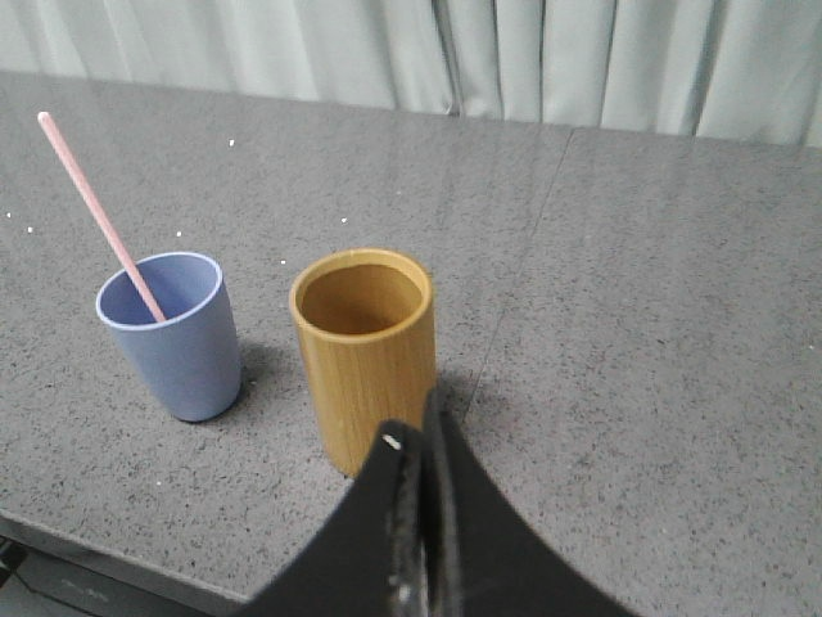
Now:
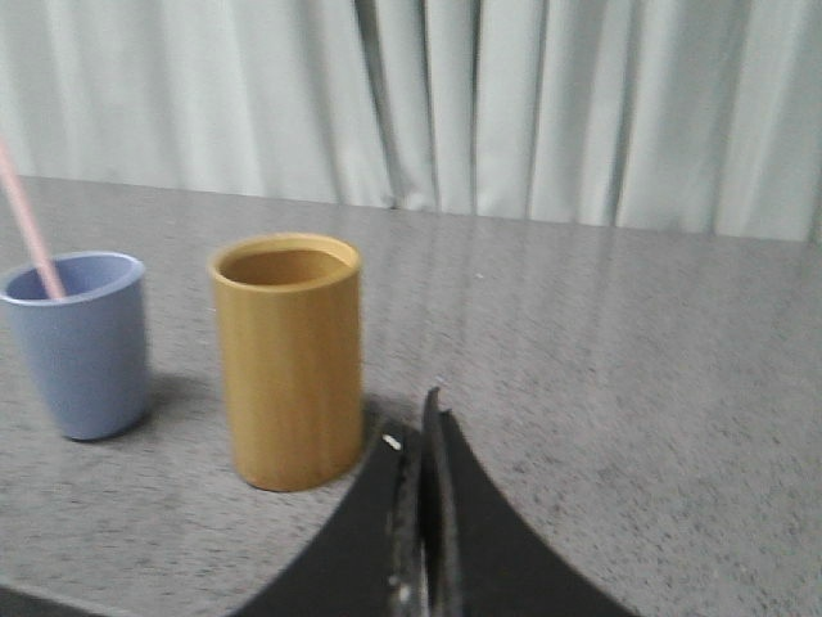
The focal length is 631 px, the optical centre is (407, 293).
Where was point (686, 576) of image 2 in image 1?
[734, 584]
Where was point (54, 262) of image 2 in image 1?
[140, 267]
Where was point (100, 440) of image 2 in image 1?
[208, 421]
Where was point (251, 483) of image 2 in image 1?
[341, 472]
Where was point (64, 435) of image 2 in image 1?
[176, 416]
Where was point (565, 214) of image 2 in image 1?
[642, 119]
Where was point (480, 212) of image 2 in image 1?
[548, 119]
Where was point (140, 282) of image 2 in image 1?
[226, 289]
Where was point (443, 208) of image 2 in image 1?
[507, 115]
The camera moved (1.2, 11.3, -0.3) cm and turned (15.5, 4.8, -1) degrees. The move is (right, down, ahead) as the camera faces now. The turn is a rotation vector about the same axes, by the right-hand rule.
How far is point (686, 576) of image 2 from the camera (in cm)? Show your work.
Match in image 1: (734, 584)
Lens distortion: small
With the camera's turn undone = (734, 584) rotated by (-15.5, -4.8, 1) degrees = (715, 814)
Parallax in y = 814 − 576 = 238 px
Pixels from centre = 814 − 293 = 521 px
Depth = (focal length × move down − pixels from centre × move ahead) ÷ parallax = (631 × 11.3 − 521 × (-0.3)) ÷ 238 = (7130.3 − (-156.3)) ÷ 238 = 7286.6 ÷ 238 = 30.6 cm
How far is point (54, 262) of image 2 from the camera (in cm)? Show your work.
Match in image 1: (140, 267)
Lens distortion: small
With the camera's turn undone = (140, 267) rotated by (-15.5, -4.8, 1) degrees = (66, 437)
Parallax in y = 437 − 262 = 175 px
Pixels from centre = 437 − 293 = 144 px
Depth = (focal length × move down − pixels from centre × move ahead) ÷ parallax = (631 × 11.3 − 144 × (-0.3)) ÷ 175 = (7130.3 − (-43.2)) ÷ 175 = 7173.5 ÷ 175 = 41.0 cm
